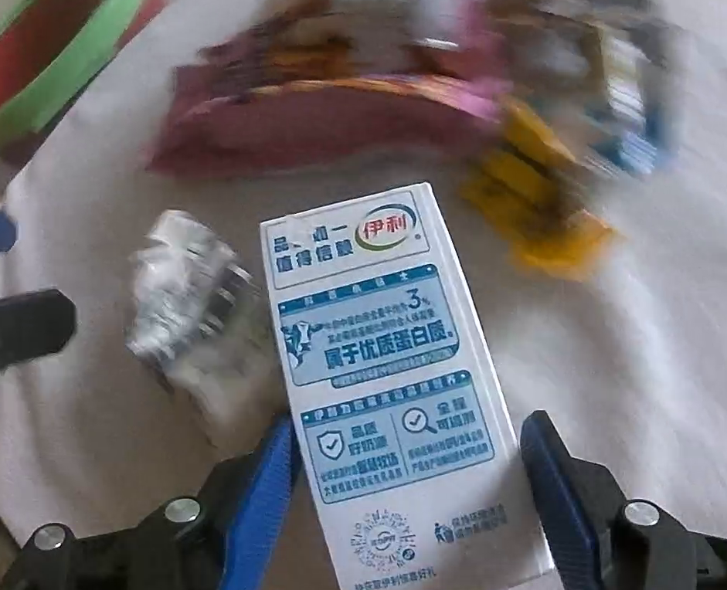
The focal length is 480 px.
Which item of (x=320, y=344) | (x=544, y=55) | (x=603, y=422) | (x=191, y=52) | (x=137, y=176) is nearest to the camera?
(x=320, y=344)

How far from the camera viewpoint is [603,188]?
6.45 inches

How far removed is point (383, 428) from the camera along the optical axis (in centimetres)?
10.8

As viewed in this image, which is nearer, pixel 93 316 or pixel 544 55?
pixel 544 55

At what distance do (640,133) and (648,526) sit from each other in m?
0.13

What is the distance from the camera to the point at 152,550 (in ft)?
0.22

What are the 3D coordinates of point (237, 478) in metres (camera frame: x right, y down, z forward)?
(-0.026, 0.037, 0.090)

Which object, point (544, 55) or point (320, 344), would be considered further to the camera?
point (544, 55)

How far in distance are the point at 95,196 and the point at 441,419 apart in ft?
0.70

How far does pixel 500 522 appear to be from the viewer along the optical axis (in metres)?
0.10

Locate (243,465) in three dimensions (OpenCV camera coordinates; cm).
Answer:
(-2.6, 3.6, 9.4)

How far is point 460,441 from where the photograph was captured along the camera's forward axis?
10.4cm

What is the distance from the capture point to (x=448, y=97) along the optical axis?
0.474 feet

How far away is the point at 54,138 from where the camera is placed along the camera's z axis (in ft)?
0.82

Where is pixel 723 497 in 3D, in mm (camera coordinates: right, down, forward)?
(124, 72, 119)

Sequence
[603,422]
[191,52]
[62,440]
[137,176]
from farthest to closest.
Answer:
[191,52], [137,176], [62,440], [603,422]

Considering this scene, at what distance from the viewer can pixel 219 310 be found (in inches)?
5.71

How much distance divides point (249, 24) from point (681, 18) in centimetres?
24.2

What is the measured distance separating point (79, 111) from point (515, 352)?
290 millimetres

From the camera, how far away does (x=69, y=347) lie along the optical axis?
0.20 m

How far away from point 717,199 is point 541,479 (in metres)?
0.14

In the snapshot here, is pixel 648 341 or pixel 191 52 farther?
pixel 191 52

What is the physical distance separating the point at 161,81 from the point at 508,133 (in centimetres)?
20.2
